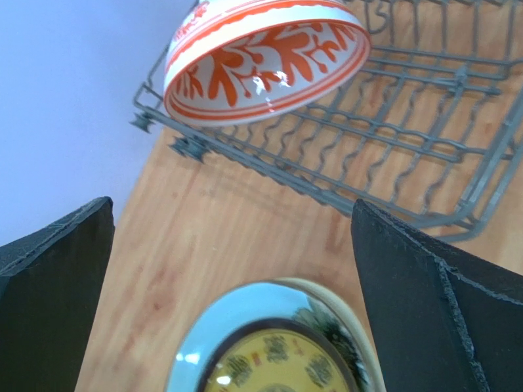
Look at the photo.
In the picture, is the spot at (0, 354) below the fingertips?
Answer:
yes
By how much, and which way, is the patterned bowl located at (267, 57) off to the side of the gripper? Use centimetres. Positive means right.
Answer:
2.0
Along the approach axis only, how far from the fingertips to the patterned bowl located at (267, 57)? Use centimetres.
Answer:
14.1
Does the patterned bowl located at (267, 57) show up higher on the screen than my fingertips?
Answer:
yes
